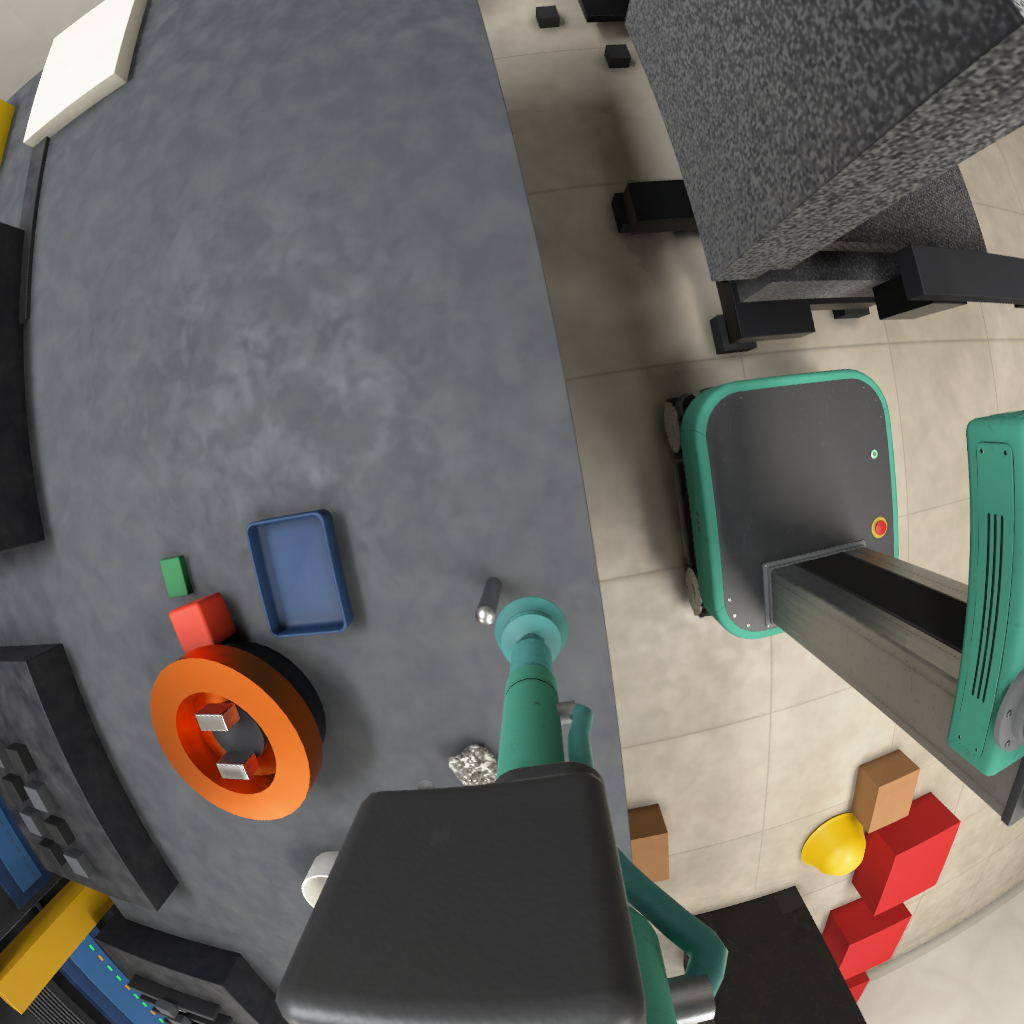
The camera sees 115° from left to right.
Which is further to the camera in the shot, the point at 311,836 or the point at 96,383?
the point at 311,836

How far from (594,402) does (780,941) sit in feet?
6.228

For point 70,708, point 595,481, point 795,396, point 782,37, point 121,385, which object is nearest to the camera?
point 782,37

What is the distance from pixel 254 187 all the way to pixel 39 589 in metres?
0.629

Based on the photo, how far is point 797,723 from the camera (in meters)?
1.285

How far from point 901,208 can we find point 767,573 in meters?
0.747

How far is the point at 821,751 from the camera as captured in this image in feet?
4.255

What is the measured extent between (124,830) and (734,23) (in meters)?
1.362

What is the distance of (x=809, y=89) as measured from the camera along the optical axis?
11.92 inches

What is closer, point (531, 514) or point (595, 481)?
point (531, 514)

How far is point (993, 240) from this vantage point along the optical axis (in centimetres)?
103.6

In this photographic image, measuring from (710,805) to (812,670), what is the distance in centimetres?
52.5

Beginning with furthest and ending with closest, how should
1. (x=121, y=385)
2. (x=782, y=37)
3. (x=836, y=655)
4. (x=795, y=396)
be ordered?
(x=795, y=396) > (x=836, y=655) > (x=121, y=385) > (x=782, y=37)

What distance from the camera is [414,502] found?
47.7 centimetres

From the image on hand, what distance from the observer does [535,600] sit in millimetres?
222

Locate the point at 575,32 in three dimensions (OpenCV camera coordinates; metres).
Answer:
(0.187, -1.413, 1.032)

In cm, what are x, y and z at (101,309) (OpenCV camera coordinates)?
(-51.4, -25.3, 46.1)

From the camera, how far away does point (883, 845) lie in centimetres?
120.7

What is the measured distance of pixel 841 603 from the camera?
2.295 ft

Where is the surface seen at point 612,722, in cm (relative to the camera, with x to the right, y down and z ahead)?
(10.6, 22.1, 50.1)

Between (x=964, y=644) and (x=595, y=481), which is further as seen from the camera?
(x=595, y=481)

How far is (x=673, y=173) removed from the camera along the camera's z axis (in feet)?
3.590

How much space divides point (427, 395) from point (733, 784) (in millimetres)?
1484
